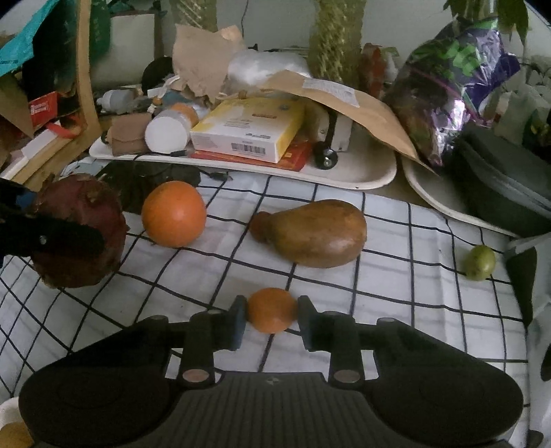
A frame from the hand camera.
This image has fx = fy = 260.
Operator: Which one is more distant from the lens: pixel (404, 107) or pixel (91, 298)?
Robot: Pixel (404, 107).
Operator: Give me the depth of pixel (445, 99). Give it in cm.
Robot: 19.8cm.
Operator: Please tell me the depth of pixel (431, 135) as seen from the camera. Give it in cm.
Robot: 21.9cm.
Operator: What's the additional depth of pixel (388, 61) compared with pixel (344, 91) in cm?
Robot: 23.1cm.
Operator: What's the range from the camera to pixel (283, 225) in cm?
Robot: 17.6cm.
